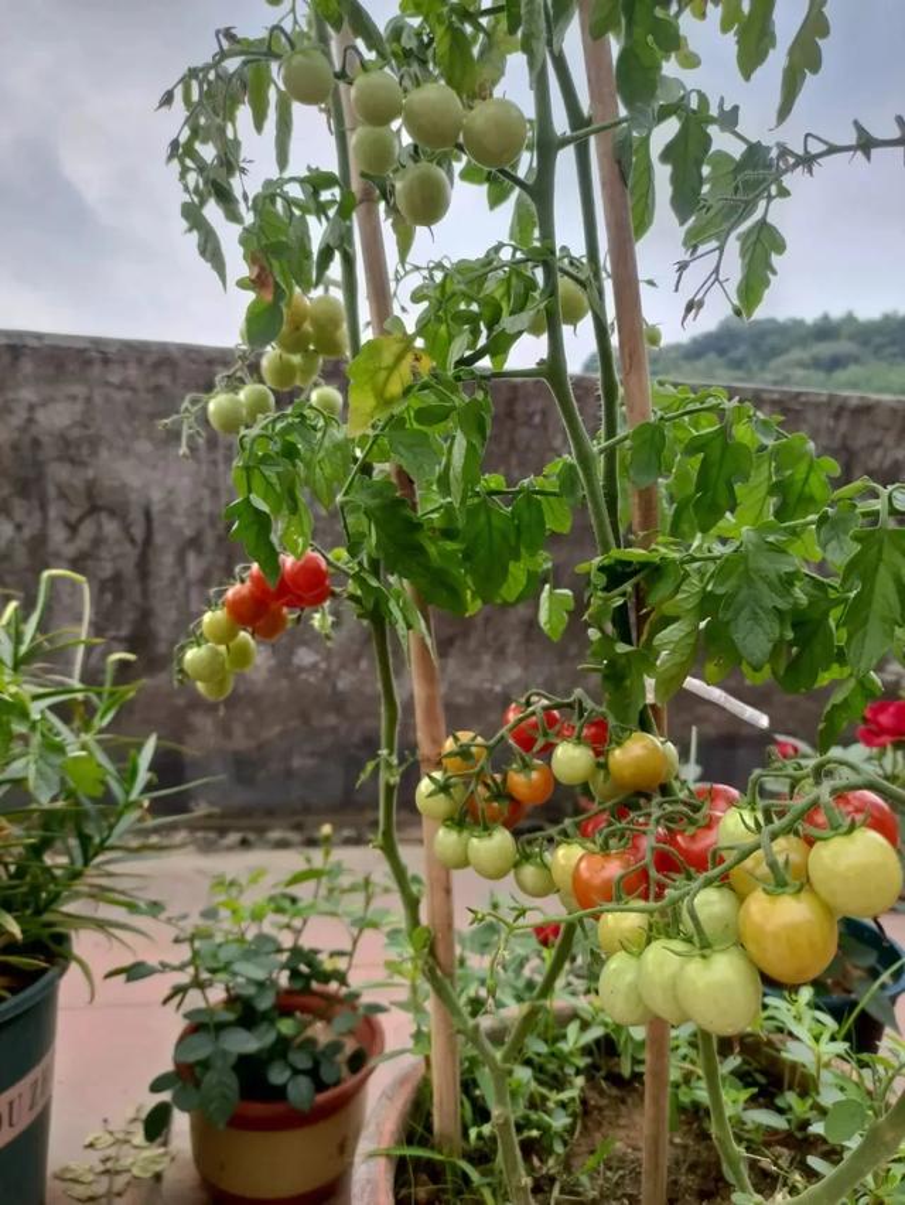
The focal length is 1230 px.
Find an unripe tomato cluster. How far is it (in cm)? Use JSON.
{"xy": [250, 621], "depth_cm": 72.8}
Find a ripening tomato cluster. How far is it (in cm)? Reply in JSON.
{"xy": [528, 788], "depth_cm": 61.0}
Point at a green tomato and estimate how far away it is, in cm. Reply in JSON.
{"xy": [720, 990], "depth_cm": 45.7}
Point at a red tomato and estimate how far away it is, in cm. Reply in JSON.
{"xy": [608, 877], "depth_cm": 52.6}
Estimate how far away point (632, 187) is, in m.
0.58
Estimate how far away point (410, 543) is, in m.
0.58
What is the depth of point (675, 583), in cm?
52.4
